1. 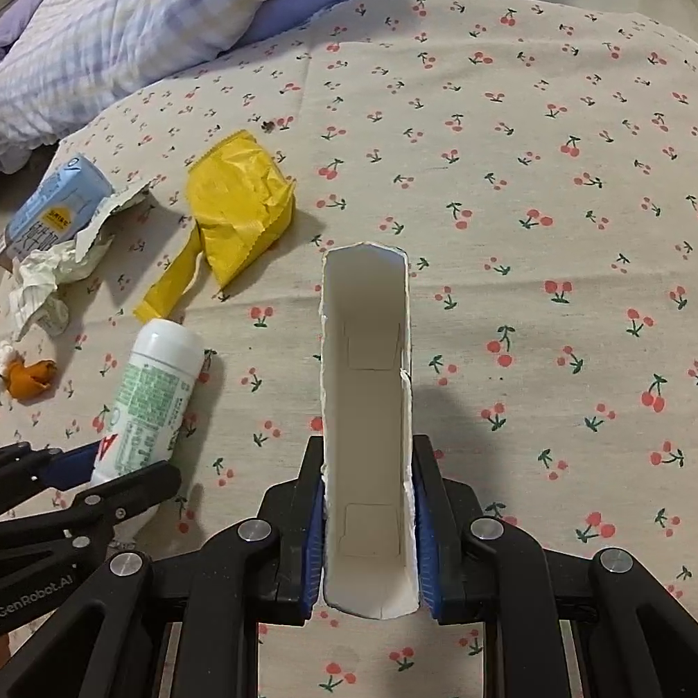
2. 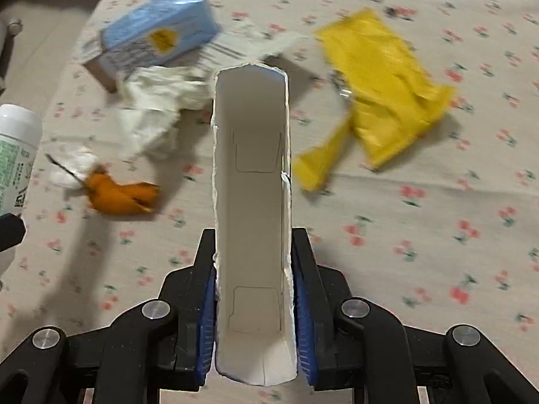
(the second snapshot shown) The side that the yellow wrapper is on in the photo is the right.
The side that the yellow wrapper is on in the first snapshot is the left.
